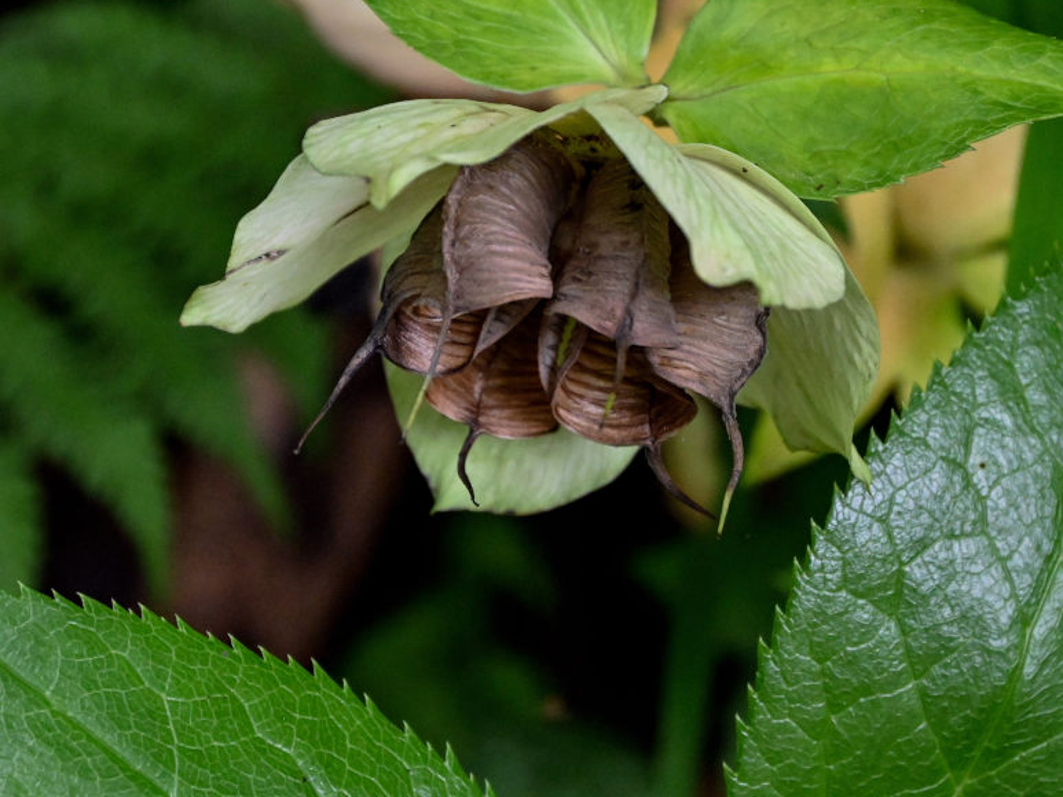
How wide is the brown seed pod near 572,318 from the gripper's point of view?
Roughly 1.1 inches
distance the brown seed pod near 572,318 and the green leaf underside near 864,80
Roughly 1.1 inches
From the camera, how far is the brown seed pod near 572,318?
Roughly 5.7 inches
